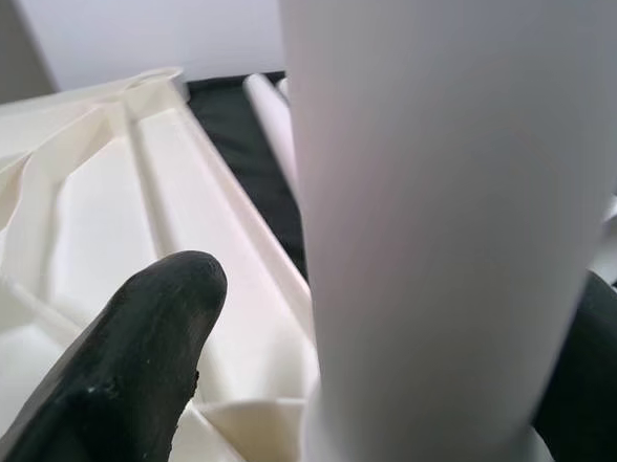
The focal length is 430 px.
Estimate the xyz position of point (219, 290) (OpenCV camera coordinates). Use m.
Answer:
(-0.019, 0.013, 0.091)

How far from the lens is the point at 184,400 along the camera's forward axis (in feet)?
0.234

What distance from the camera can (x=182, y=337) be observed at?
0.234ft

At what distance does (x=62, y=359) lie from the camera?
0.197 ft

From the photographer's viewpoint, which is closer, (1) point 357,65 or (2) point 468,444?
(1) point 357,65

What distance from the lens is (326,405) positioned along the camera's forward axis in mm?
66

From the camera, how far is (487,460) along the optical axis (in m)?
0.062

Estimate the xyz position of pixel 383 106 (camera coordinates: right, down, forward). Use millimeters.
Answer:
(6, -11, 35)

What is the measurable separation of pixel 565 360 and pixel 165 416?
0.059 meters

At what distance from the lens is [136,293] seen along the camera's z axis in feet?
0.232

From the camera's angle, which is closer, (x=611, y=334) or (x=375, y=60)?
(x=375, y=60)

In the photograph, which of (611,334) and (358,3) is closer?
(358,3)

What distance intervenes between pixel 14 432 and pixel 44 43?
55.5 cm

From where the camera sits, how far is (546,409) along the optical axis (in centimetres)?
6.1

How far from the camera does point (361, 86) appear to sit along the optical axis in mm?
36

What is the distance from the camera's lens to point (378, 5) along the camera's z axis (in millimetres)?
32

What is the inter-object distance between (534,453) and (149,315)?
0.063 meters

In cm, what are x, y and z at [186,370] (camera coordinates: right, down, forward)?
(-2.1, 2.3, 7.1)

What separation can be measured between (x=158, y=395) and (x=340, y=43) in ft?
0.180

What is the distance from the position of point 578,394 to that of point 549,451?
1.0 centimetres

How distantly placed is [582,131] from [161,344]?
6.1 centimetres
